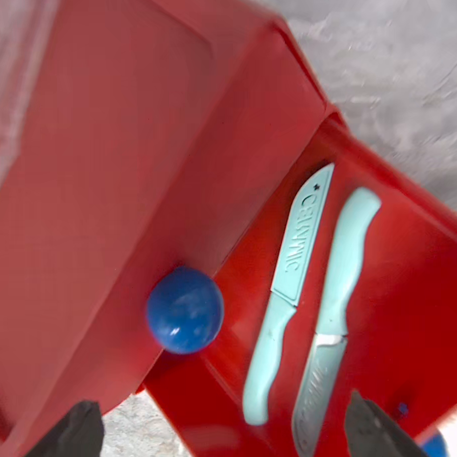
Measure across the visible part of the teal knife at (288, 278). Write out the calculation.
True span: about 16.9 cm
Edges: (251, 424), (316, 171)
Span in pixels = sqrt((316 - 251)^2 + (424 - 171)^2) = 261 px
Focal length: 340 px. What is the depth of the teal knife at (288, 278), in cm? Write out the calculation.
Depth = focal length * true span / span in pixels = 340 * 16.9 / 261 = 22.0 cm
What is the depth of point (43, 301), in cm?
12.6
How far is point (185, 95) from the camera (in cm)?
9.2
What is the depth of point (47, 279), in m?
0.124
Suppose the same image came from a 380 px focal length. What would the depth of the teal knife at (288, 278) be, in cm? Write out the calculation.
Depth = focal length * true span / span in pixels = 380 * 16.9 / 261 = 24.6 cm
